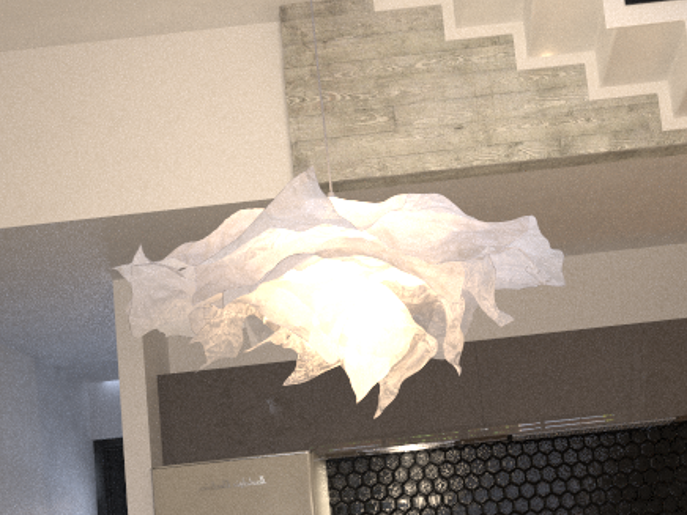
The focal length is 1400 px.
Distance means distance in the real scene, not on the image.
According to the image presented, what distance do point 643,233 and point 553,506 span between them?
1.59m

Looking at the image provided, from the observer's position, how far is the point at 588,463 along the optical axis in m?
7.67

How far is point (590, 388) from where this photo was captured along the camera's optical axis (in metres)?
7.43

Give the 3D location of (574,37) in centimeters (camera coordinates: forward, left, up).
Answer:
(585, -97, 92)

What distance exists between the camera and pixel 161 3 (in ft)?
20.1

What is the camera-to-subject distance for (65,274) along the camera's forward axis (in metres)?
7.30

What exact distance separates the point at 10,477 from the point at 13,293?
67.9 inches

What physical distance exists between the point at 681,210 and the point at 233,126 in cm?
239

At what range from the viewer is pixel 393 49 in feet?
20.1

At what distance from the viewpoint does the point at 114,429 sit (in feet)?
35.4

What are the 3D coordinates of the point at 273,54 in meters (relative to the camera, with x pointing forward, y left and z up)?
(6.38, 0.31, 0.91)

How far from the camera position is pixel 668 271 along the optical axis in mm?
7877

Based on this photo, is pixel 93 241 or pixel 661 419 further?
pixel 661 419

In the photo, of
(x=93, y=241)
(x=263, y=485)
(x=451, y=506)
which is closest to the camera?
(x=93, y=241)

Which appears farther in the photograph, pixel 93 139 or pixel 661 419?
pixel 661 419

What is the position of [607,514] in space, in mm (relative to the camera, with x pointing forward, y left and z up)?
(7606, -1463, -1425)

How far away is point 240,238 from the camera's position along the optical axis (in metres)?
3.13

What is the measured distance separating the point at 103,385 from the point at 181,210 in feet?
16.0

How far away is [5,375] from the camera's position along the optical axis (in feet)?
29.5

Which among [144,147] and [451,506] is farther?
[451,506]

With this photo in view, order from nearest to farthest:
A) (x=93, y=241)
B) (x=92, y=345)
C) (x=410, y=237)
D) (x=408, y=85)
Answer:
(x=410, y=237) < (x=408, y=85) < (x=93, y=241) < (x=92, y=345)

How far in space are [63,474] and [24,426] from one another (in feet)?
2.83

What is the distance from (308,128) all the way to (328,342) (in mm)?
2882
